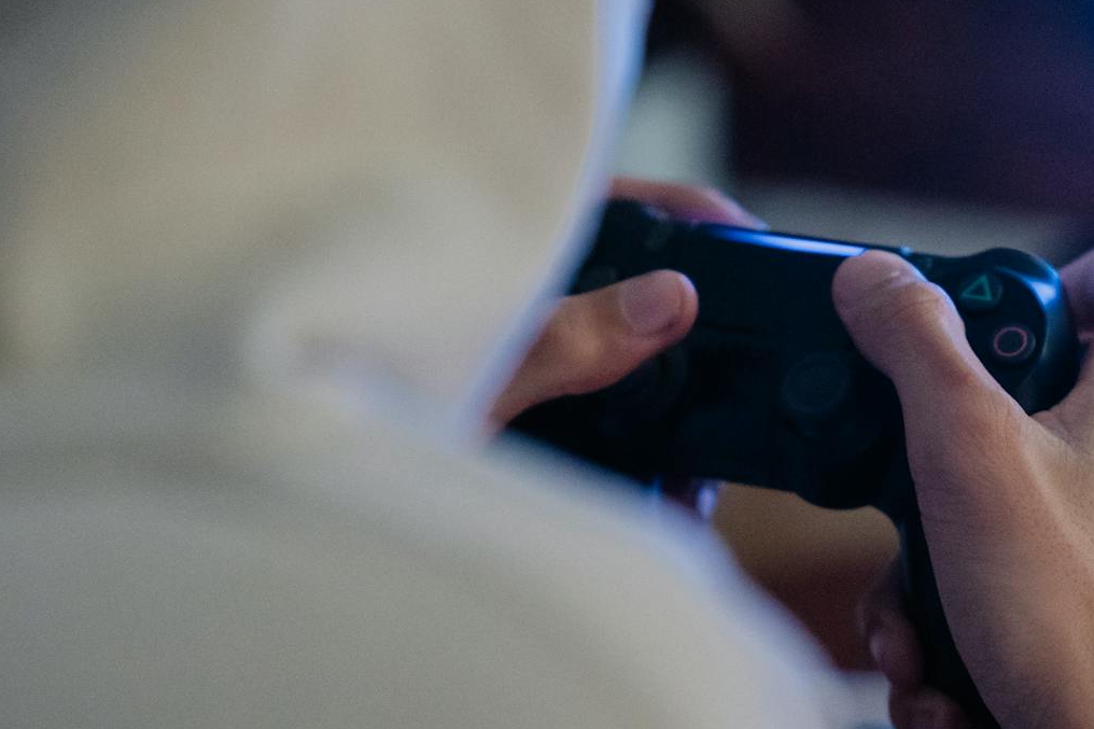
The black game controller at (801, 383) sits 0.60 meters from the camera.
